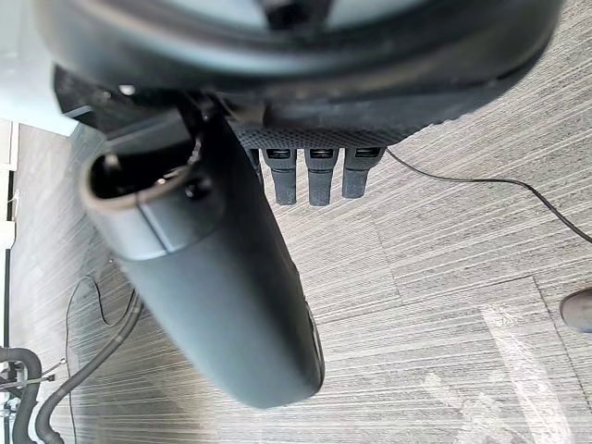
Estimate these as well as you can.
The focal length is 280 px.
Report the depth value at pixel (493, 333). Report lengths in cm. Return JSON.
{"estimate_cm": 53.4}

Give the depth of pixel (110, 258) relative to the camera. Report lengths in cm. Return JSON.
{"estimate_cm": 144.3}

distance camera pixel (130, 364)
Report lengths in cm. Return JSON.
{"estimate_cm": 131.7}

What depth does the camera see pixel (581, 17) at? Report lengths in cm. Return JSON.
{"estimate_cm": 49.8}

